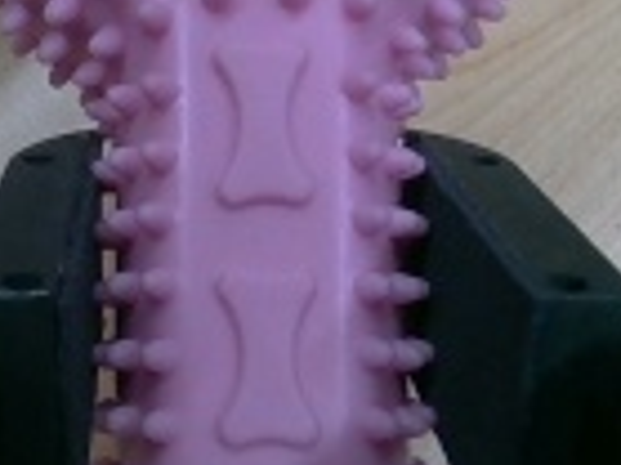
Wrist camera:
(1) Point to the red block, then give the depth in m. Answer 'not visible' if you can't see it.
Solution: not visible
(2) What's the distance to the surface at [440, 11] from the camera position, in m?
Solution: 0.085
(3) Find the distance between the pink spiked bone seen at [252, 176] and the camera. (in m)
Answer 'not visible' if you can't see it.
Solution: 0.079
